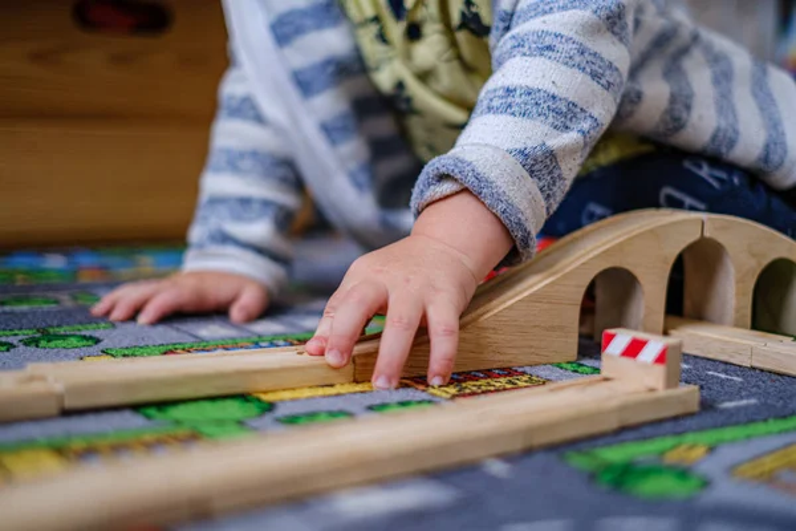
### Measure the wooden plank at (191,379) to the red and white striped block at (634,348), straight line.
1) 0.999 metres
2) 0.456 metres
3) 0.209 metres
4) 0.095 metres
3

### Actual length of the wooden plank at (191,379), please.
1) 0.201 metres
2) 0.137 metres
2

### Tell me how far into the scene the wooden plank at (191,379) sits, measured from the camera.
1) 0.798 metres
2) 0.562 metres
2

